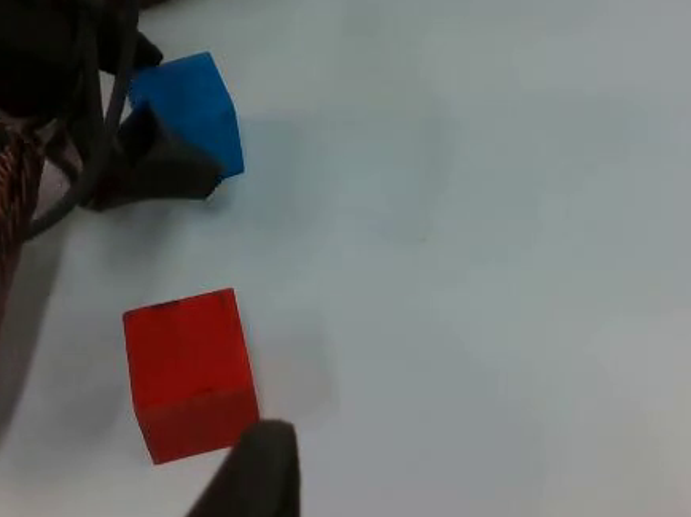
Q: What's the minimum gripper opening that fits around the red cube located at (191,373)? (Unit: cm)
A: It's about 4.8 cm across.
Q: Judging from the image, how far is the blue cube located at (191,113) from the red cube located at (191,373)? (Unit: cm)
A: They're about 14.9 cm apart.
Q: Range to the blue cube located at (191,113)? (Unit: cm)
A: Looks like 48.4 cm.
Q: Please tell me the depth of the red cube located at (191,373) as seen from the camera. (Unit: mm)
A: 390 mm.
